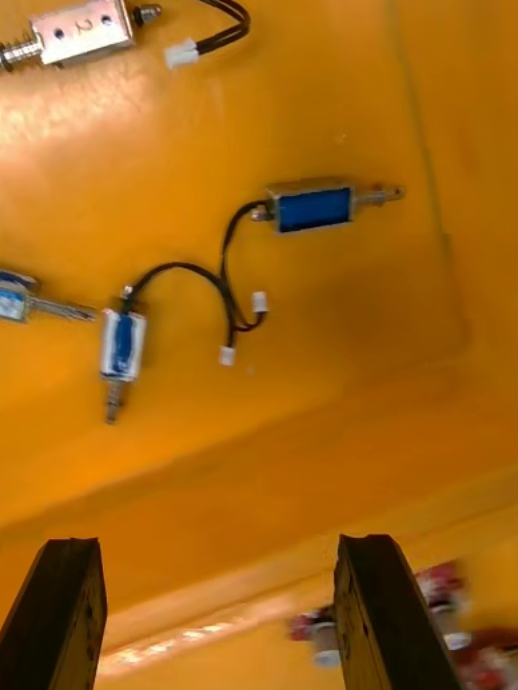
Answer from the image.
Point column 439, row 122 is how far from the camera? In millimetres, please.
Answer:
184 millimetres from the camera.
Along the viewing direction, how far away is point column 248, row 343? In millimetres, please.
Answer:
Its depth is about 220 millimetres.
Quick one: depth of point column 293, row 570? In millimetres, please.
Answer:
Close to 188 millimetres.
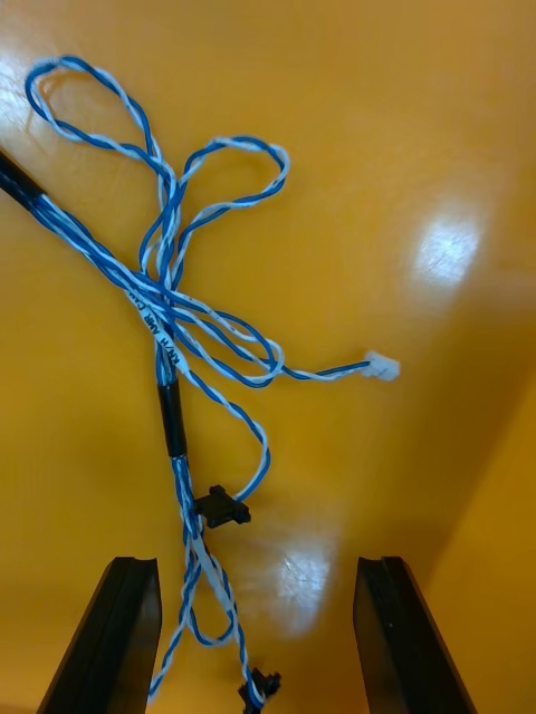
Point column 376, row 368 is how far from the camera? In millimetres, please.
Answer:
110 millimetres from the camera.
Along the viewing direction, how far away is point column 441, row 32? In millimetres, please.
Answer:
Its depth is about 96 millimetres.
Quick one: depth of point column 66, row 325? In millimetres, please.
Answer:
Close to 106 millimetres.
